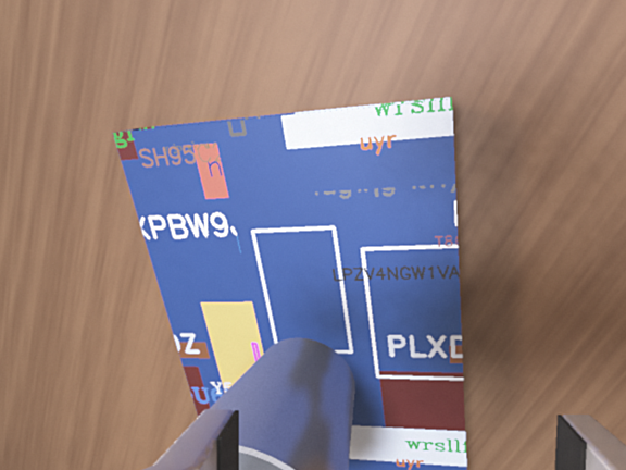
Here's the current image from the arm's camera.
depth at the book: 21.2 cm.
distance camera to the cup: 17.0 cm.
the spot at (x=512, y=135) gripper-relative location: Right: 5.8 cm, up: 9.9 cm, forward: 7.9 cm.
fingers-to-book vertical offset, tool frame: Up: 3.7 cm.
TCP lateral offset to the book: Left: 3.3 cm.
